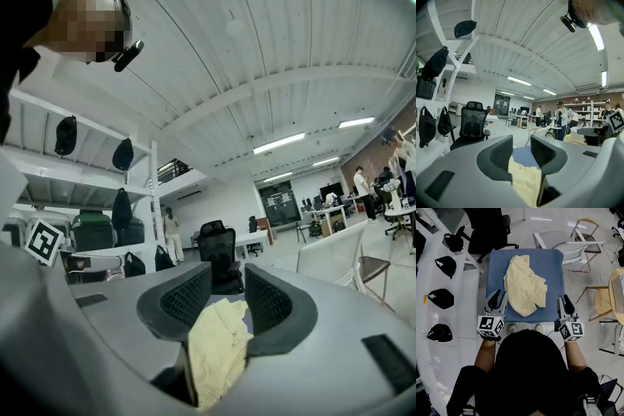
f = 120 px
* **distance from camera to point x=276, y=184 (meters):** 4.3
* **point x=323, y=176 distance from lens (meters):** 3.5
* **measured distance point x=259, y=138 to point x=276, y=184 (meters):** 2.3
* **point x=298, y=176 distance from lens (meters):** 3.9
